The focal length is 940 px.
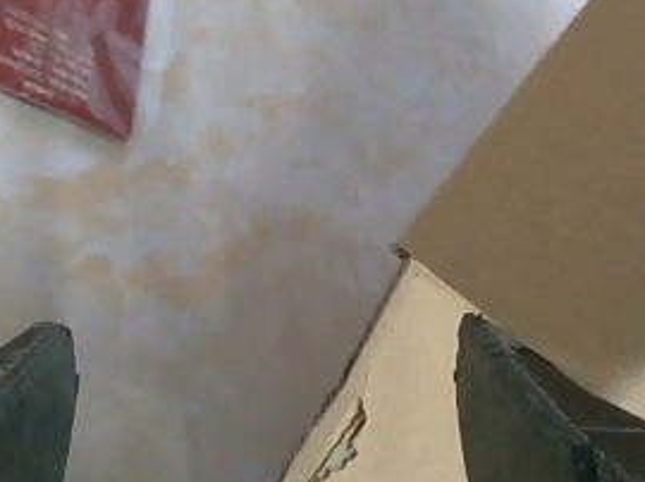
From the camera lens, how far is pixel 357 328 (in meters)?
0.314

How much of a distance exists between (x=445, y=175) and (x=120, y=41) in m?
0.154

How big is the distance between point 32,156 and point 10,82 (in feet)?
0.064

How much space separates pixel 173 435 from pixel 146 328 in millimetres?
30

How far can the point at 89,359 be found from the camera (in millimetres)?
237

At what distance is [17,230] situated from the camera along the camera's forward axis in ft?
0.748

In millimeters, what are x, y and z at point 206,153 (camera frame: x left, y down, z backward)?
(35, -26, -278)

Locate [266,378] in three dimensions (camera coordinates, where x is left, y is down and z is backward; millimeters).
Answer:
(17, 41, -280)

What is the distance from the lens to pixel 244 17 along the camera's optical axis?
0.986 ft

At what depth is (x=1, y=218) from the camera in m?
0.225

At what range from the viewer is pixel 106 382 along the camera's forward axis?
0.239m

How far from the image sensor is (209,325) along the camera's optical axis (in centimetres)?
26.8

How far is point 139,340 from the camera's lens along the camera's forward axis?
0.249 metres

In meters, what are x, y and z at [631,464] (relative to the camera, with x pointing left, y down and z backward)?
(-0.029, 0.021, -0.089)

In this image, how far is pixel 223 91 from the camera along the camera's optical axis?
0.288m
